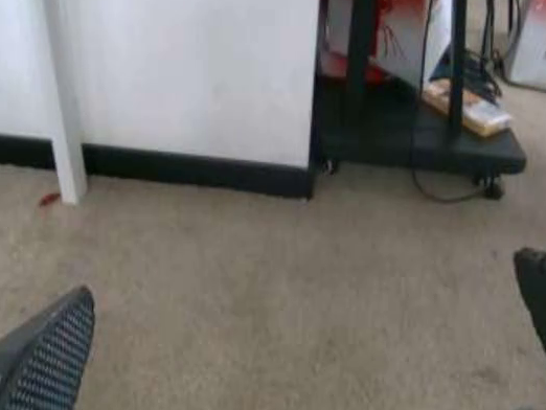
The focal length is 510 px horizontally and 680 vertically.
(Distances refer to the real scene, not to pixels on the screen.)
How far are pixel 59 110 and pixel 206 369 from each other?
423 mm

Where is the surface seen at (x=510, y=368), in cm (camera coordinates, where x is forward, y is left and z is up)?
(69.5, -33.0, -17.1)

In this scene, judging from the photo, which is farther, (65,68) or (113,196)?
(113,196)

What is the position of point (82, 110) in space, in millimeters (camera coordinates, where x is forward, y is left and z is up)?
(924, 344, 127)

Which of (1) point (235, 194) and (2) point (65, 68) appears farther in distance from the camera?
(1) point (235, 194)

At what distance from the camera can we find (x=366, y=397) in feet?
2.095

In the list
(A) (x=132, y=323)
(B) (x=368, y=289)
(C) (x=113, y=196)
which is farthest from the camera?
(C) (x=113, y=196)

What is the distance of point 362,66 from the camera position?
3.213ft

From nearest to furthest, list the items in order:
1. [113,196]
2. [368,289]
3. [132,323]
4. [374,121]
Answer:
[132,323] → [368,289] → [113,196] → [374,121]

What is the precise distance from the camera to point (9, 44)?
35.10 inches

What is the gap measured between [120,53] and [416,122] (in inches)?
22.96

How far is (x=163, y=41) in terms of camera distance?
0.868m

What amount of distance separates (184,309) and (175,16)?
368mm

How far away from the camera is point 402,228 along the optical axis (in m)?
0.914

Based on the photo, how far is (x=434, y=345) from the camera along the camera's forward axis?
2.345 feet

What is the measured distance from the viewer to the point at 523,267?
11.2 centimetres

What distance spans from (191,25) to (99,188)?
0.287m

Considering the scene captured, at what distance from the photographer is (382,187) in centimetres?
100.9

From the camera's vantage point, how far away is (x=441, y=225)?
93.4 cm

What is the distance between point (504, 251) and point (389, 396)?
37.6 cm

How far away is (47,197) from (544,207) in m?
0.945

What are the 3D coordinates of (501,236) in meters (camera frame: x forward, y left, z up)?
(0.921, -0.415, -0.046)
